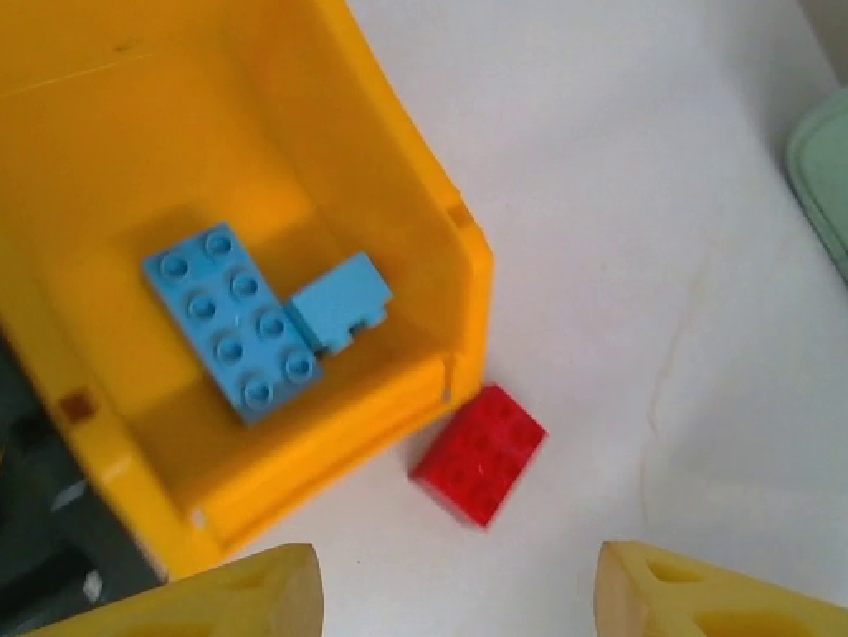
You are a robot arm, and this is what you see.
1. Find the real distance, not the image one, between the yellow bin @ [397, 186] and the red brick @ [480, 452]. Roughly is fine.
approx 105 millimeters
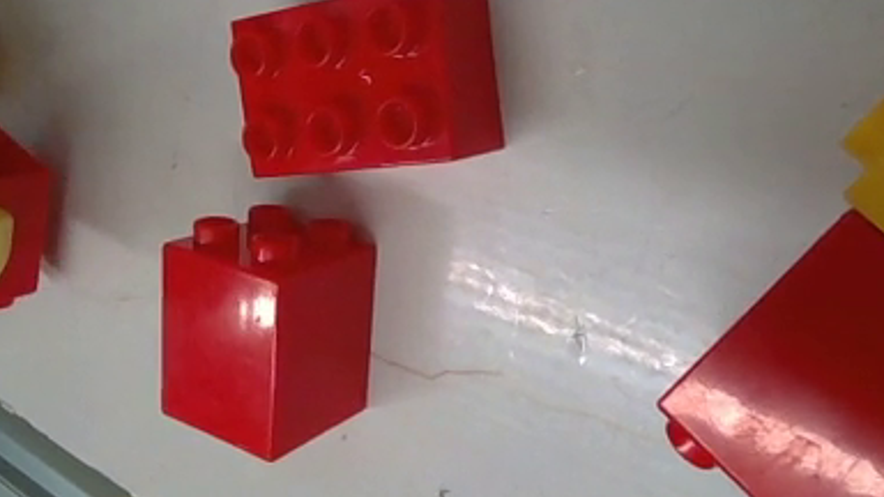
2. Find the real distance, not the image one, between the taller red brick @ [265, 334] and the oblong red brick @ [367, 72]. Roughly is fine.
approx 52 millimeters
